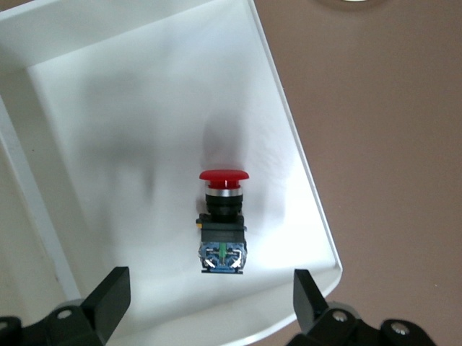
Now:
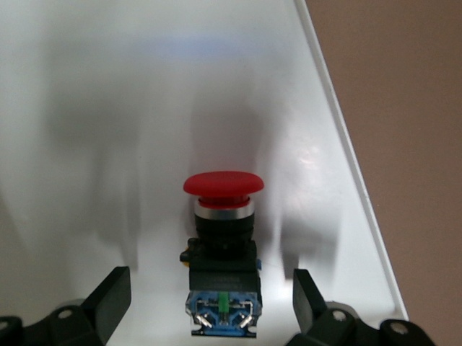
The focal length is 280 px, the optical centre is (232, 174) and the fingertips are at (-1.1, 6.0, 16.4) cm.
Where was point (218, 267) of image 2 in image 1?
[220, 226]
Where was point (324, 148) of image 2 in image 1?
[288, 156]
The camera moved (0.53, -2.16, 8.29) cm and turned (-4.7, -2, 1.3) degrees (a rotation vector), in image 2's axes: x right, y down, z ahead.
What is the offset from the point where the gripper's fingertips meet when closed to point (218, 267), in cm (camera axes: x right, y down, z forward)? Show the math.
In image 1: (220, 226)
Lens distortion: small
Corrected for the turn = (220, 226) rotated by (4.7, 2, -1.3) degrees = (231, 203)
Shift in y = 203 - 267 = -64 px
Pixels from centre = 203 - 174 = 29 px
Depth = (focal length * move down - pixels from centre * move ahead) / shift = (280 * (-2.16) - 29 * 8.29) / (-64) = (-604.8 - 240.41) / (-64) = -845.21 / (-64) = 13.2 cm
Right of the camera = (x - centre x) * depth / focal length = (218 - 232) * 13.2 / 280 = -0.7 cm
Down from the camera = (y - centre y) * depth / focal length = (267 - 174) * 13.2 / 280 = 4.4 cm
Offset = (right, down, depth) - fingertips = (-0.7, 4.4, 13.2) - (-1.1, 6.0, 16.4) = (0.4, -1.6, -3.2) cm
Between the fingers? no
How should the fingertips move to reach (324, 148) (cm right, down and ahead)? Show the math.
In image 1: (288, 156)
Lens distortion: small
Corrected for the turn = (288, 156) rotated by (4.7, 2, -1.3) degrees = (298, 131)
Shift in x = 298 - 324 = -26 px
Pixels from centre = 298 - 232 = 66 px
Depth = (focal length * move right - pixels from centre * move ahead) / shift = (280 * 0.53 - 66 * 8.29) / (-26) = (148.4 - 547.14) / (-26) = -398.74 / (-26) = 15.3 cm
Right of the camera = (x - centre x) * depth / focal length = (324 - 232) * 15.3 / 280 = 5.0 cm
Down from the camera = (y - centre y) * depth / focal length = (148 - 174) * 15.3 / 280 = -1.4 cm
Offset = (right, down, depth) - fingertips = (5.0, -1.4, 15.3) - (-1.1, 6.0, 16.4) = (6.1, -7.4, -1.1) cm
Between the fingers? no
